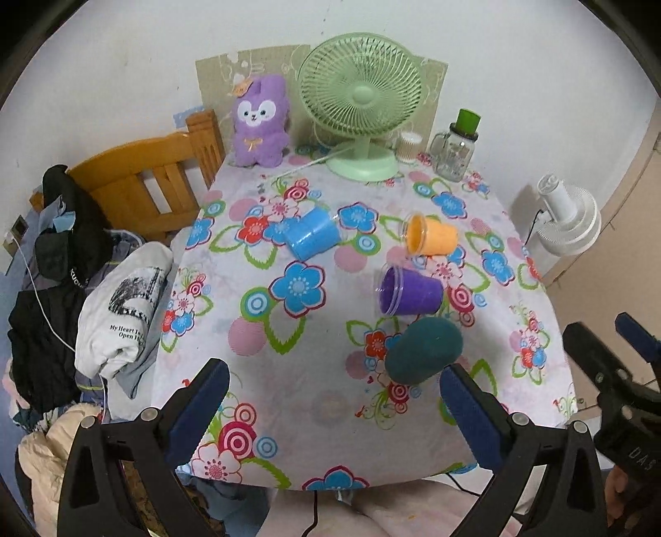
Q: Which is nearer to the camera, would you say: the surface at (x=503, y=234) or the surface at (x=341, y=344)?
A: the surface at (x=341, y=344)
Q: For this photo, is the surface at (x=439, y=124) or the surface at (x=229, y=449) closer to the camera?
A: the surface at (x=229, y=449)
Q: Depth of the surface at (x=405, y=277) from the viewer?
A: 12.2 in
Q: Quick one: depth of the surface at (x=264, y=109)?
A: 17.3 in
Q: How far does the surface at (x=439, y=124) sit from the surface at (x=341, y=344)?
A: 24.7 in
Q: Please tell me the depth of the surface at (x=395, y=406) as seen from the camera.
A: 11.5 in
